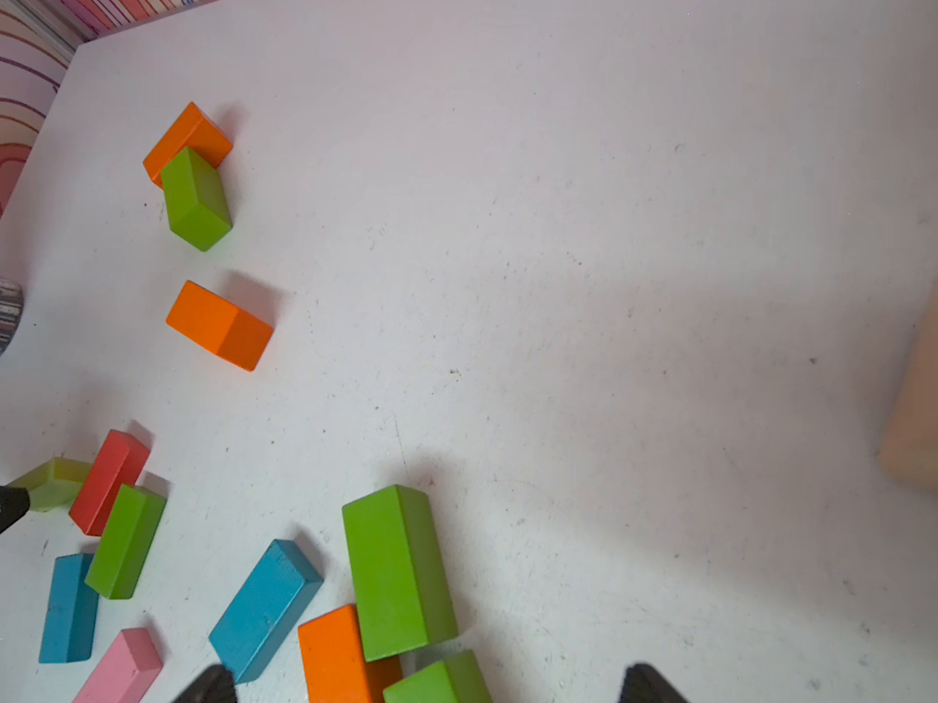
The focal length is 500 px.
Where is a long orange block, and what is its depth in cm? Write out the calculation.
Location: (231, 332)
Opposite edges: (175, 303), (262, 350)
Apparent size = √((262 − 175)² + (350 − 303)²) = 99 px
Physical size ≈ 6.3 cm
Distance = focal length × physical size / apparent size = 500 × 6.3 / 99 = 31.8 cm
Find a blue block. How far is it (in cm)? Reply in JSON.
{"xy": [68, 632], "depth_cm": 30.4}
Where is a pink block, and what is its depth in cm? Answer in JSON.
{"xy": [128, 670], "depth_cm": 27.3}
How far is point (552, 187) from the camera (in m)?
0.251
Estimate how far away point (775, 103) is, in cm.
21.4
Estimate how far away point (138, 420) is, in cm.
35.1
